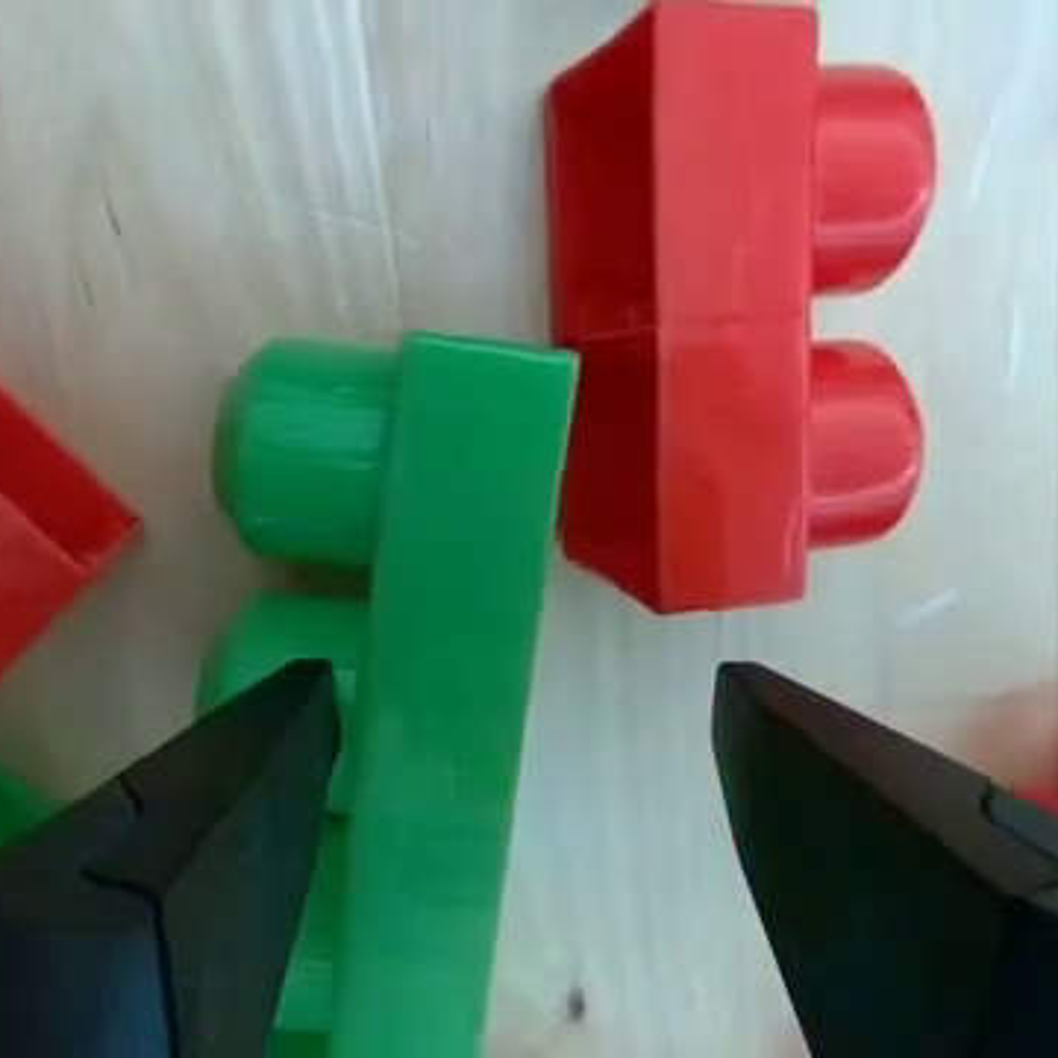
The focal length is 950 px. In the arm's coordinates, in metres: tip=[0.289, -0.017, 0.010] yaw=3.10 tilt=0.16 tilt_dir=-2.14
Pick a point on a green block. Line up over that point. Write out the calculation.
Green block: pixel (389, 454)
Spot straight below the gripper: (524, 695)
Gap right in the picture ≈ -0.015 m
Gap up in the picture ≈ 0.029 m
Picture right, in the arm's axes = (cos(yaw), sin(yaw)) = (cos(3.10), sin(3.10)) = (-0.999, 0.042)
Picture up, in the arm's axes = (-sin(yaw), cos(yaw)) = (-0.042, -0.999)
Move = gap right × picture right + gap up × picture up = -0.015 × (-0.999, 0.042) + 0.029 × (-0.042, -0.999) = (0.014, -0.030) m
Target = tip + move = (0.289, -0.017) + (0.014, -0.030) = (0.303, -0.047) m
Distance to move = √(0.014² + (-0.030)²) = 0.033 m
Lined up already (within 0.02 m)? 0.033 ≥ 0.02, so no
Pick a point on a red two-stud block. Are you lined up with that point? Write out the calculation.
Red two-stud block: pixel (742, 160)
Spot straight below the gripper: (524, 695)
Gap right in the picture ≈ 0.017 m
Gap up in the picture ≈ 0.057 m
Picture right, in the arm's axes = (cos(yaw), sin(yaw)) = (cos(3.10), sin(3.10)) = (-0.999, 0.042)
Picture up, in the arm's axes = (-sin(yaw), cos(yaw)) = (-0.042, -0.999)
Move = gap right × picture right + gap up × picture up = 0.017 × (-0.999, 0.042) + 0.057 × (-0.042, -0.999) = (-0.019, -0.056) m
Target = tip + move = (0.289, -0.017) + (-0.019, -0.056) = (0.270, -0.073) m
Distance to move = √((-0.019)² + (-0.056)²) = 0.059 m
Lined up (within 0.02 m)? 0.059 ≥ 0.02, so no
